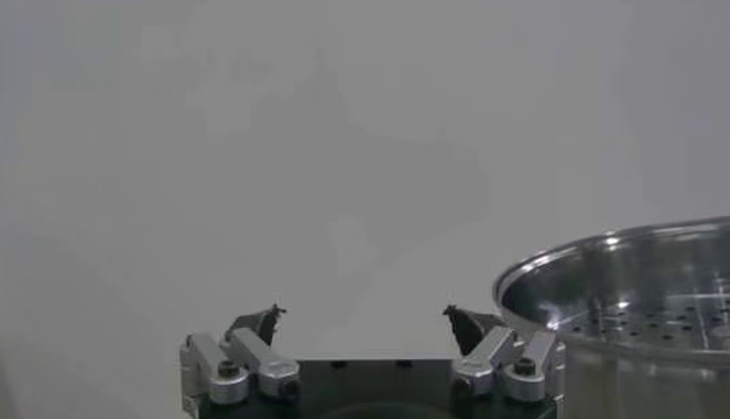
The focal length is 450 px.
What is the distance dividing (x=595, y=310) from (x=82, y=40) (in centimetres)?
68.4

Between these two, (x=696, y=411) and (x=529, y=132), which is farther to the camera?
(x=529, y=132)

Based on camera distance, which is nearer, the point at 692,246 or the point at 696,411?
the point at 696,411

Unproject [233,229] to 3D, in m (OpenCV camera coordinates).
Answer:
(-0.182, 0.027, 0.610)

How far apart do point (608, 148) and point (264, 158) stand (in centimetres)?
47.6

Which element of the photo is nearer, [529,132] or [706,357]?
[706,357]

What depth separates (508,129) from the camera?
62.8 cm

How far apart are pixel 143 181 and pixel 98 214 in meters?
0.077

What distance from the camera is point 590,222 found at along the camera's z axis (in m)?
0.653

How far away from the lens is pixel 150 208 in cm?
59.6

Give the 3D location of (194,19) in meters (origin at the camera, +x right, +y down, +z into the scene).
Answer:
(-0.225, -0.249, 0.575)

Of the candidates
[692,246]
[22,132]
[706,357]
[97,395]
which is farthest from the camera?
[97,395]

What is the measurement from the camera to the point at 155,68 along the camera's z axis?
578mm

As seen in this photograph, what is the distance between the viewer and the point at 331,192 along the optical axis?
24.30 inches

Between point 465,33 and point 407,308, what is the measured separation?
386mm

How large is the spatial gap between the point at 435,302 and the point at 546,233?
18.7 cm

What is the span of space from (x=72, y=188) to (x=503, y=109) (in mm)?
596

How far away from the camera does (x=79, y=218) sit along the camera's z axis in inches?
23.15

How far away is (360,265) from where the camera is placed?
2.074 ft

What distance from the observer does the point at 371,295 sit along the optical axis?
639mm

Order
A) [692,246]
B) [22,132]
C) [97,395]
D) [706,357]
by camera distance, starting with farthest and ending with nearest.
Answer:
[97,395]
[22,132]
[692,246]
[706,357]

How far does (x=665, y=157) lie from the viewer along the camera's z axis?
64.8 centimetres

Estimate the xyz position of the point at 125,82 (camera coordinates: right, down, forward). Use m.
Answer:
(-0.318, -0.169, 0.576)
